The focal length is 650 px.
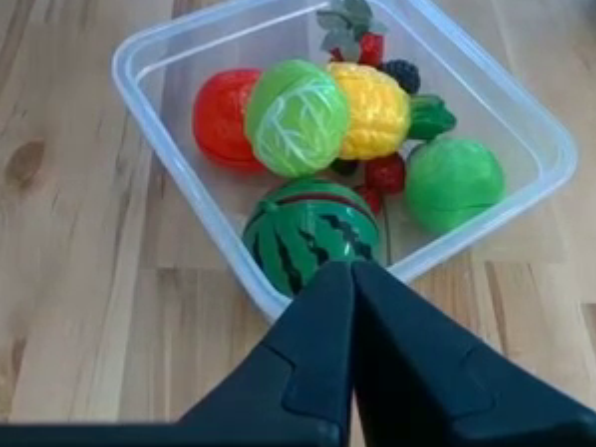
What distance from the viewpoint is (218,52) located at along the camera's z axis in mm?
393

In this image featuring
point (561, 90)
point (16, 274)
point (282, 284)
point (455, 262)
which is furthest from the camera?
point (561, 90)

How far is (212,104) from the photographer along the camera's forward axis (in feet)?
1.111

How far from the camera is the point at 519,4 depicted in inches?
19.37

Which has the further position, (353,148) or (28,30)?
(28,30)

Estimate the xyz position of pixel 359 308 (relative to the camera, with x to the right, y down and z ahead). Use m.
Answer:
(0.008, 0.011, 0.088)

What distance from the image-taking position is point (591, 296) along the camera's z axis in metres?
0.355

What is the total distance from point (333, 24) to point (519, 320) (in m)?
0.189

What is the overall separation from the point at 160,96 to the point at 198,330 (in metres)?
0.145

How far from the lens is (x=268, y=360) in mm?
71

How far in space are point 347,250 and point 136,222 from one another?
5.04 inches

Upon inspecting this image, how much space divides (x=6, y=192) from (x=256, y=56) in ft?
0.552

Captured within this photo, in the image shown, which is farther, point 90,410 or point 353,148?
point 353,148

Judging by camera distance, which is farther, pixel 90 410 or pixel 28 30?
pixel 28 30

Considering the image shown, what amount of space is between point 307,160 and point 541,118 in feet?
0.408

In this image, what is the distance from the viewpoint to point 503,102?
0.335 metres

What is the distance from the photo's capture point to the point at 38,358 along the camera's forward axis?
299 mm

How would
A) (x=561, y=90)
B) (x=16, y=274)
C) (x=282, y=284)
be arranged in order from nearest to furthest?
(x=282, y=284)
(x=16, y=274)
(x=561, y=90)

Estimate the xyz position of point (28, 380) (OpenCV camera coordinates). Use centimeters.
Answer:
(-12.2, 7.0, 29.4)

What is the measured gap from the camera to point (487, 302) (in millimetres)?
345

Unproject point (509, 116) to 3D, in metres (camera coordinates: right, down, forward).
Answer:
(0.110, -0.056, 0.335)

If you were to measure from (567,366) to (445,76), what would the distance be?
0.545 ft

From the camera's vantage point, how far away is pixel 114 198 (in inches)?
13.81
